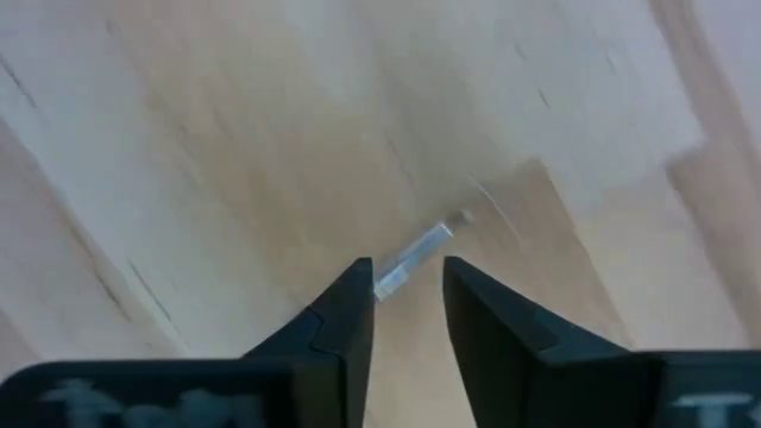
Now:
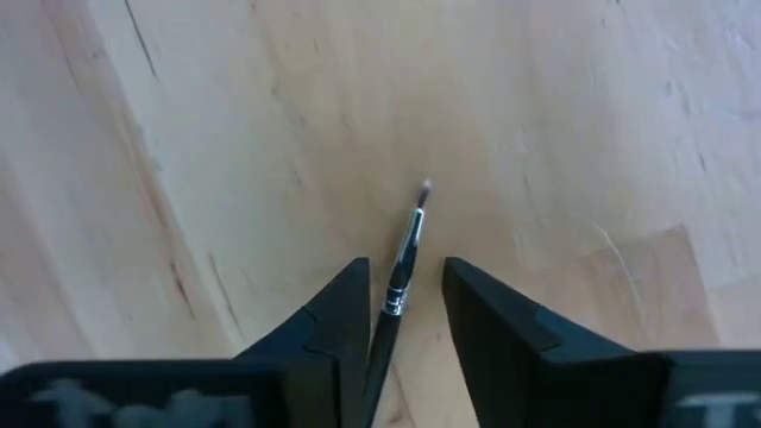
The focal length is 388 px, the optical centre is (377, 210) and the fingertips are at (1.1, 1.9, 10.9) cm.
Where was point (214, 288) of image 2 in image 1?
[144, 295]
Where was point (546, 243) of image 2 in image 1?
[425, 199]
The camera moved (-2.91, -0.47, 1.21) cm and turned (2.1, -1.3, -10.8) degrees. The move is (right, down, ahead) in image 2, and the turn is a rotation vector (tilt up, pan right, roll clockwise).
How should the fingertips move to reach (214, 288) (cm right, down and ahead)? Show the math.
Same point in image 1: (144, 295)
Lens distortion: small
With the camera's turn undone = (144, 295) rotated by (-2.1, 1.3, 10.8) degrees = (141, 264)
Disparity in x = 141 - 214 = -73 px
Pixels from centre = 141 - 377 = -236 px
Depth = (focal length · move right - pixels from centre · move ahead) / disparity = (388 · (-2.91) - (-236) · 1.21) / (-73) = (-1129.08 - (-285.56)) / (-73) = -843.52 / (-73) = 11.6 cm
Right of the camera = (x - centre x) · depth / focal length = (214 - 377) · 11.6 / 388 = -4.9 cm
Down from the camera = (y - centre y) · depth / focal length = (288 - 210) · 11.6 / 388 = 2.3 cm
From the fingertips = (right, down, depth) - fingertips = (-4.9, 2.3, 11.6) - (1.1, 1.9, 10.9) = (-6.0, 0.4, 0.7) cm
Between the fingers? no
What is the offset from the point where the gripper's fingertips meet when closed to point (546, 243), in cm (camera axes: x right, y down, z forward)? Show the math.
Same point in image 1: (425, 199)
Lens distortion: small
With the camera's turn undone = (425, 199) rotated by (-2.1, 1.3, 10.8) degrees = (434, 223)
Disparity in x = 434 - 546 = -112 px
Pixels from centre = 434 - 377 = 57 px
Depth = (focal length · move right - pixels from centre · move ahead) / disparity = (388 · (-2.91) - 57 · 1.21) / (-112) = (-1129.08 - 68.97) / (-112) = -1198.05 / (-112) = 10.7 cm
Right of the camera = (x - centre x) · depth / focal length = (546 - 377) · 10.7 / 388 = 4.7 cm
Down from the camera = (y - centre y) · depth / focal length = (243 - 210) · 10.7 / 388 = 0.9 cm
From the fingertips = (right, down, depth) - fingertips = (4.7, 0.9, 10.7) - (1.1, 1.9, 10.9) = (3.6, -1.0, -0.2) cm
Between the fingers? maybe
